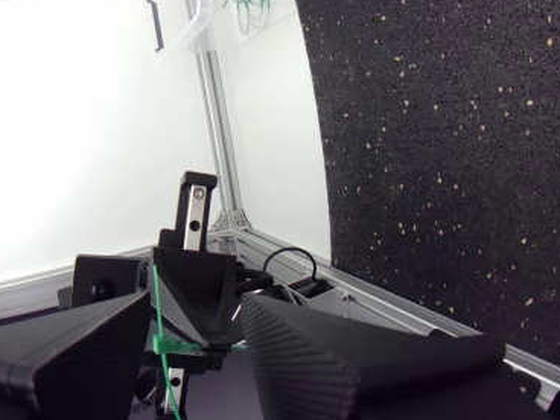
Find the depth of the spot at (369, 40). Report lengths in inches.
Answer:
14.6 inches
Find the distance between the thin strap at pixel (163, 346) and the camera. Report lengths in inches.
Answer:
4.4 inches
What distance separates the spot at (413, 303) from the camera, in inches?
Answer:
16.4 inches
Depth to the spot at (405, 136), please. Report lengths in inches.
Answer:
14.7 inches
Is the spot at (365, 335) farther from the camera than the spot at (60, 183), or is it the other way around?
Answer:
the spot at (60, 183)
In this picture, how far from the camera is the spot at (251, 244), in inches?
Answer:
29.6 inches
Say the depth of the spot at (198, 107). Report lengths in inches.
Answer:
31.0 inches
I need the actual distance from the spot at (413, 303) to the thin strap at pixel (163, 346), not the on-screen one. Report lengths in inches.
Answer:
15.0 inches
